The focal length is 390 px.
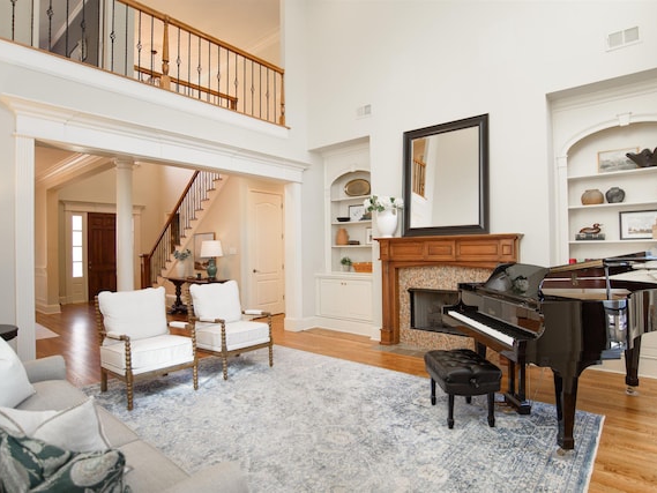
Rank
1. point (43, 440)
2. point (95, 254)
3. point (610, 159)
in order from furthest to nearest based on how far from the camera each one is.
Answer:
1. point (95, 254)
2. point (610, 159)
3. point (43, 440)

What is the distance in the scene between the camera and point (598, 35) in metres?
4.00

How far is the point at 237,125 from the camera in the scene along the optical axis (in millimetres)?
5483

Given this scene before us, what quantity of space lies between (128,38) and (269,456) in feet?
19.9

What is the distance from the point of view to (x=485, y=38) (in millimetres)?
4739

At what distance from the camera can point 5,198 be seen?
141 inches

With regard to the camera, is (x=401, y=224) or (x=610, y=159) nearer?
(x=610, y=159)

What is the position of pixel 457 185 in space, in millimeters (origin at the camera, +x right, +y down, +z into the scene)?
(1611, -764, 4949)

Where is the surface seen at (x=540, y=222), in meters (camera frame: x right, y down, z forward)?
(2.30, -0.26, 4.32)

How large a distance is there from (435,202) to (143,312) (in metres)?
3.64

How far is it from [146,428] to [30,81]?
338 cm

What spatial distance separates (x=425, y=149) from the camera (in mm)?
5209

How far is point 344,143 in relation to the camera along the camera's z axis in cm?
616

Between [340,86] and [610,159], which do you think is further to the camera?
[340,86]

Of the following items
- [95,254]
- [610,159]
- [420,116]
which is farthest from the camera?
[95,254]

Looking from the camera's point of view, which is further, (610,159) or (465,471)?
(610,159)

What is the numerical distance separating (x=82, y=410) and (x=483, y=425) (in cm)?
268

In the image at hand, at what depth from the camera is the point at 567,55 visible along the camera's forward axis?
4.18 meters

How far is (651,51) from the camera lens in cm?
375

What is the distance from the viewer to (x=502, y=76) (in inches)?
182

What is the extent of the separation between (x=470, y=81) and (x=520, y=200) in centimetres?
161

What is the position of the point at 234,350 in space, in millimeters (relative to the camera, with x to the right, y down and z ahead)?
(-976, 1082, 4090)

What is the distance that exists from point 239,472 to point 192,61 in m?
10.4
